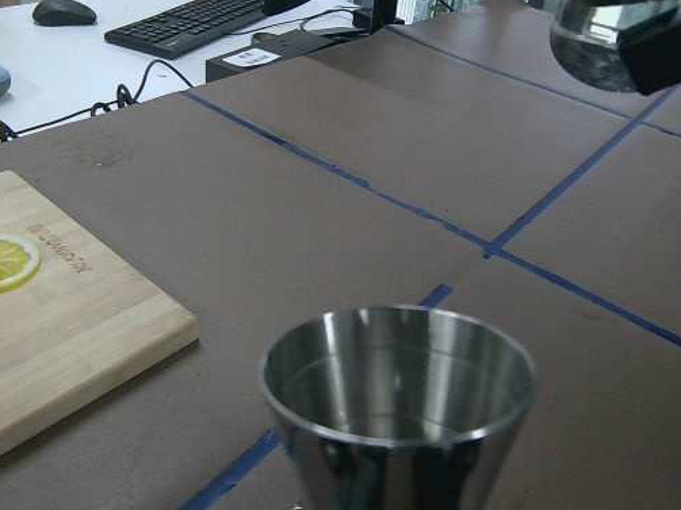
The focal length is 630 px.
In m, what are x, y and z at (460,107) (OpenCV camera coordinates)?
(0.147, -0.181, 0.765)

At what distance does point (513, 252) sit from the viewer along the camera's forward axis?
522 mm

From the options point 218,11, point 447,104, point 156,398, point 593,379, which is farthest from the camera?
point 218,11

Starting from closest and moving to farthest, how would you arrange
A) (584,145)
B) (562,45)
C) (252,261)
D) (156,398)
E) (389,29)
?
(562,45)
(156,398)
(252,261)
(584,145)
(389,29)

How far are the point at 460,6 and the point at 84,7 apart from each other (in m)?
0.723

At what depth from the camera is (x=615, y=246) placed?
0.548 metres

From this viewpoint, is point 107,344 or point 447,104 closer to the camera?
point 107,344

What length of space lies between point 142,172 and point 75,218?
3.42 inches

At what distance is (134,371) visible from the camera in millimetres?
368

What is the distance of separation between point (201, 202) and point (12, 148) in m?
0.188

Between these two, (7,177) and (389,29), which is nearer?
(7,177)

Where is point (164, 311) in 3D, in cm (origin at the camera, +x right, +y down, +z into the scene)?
(-11.0, 3.5, 39.4)

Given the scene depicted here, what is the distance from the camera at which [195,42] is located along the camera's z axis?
1097mm

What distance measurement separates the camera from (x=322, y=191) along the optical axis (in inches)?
22.37

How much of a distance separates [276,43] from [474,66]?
1.023ft

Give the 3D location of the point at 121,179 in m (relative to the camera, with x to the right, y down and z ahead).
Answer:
(-0.190, -0.066, 0.544)

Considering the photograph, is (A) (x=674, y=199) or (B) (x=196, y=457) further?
(A) (x=674, y=199)

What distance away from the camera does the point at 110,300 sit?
15.58 inches

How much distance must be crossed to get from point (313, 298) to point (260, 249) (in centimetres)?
6.7

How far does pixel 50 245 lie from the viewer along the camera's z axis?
0.433m

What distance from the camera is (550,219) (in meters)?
0.571

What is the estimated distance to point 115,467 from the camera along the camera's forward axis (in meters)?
0.325

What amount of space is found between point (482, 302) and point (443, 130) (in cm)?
29.7
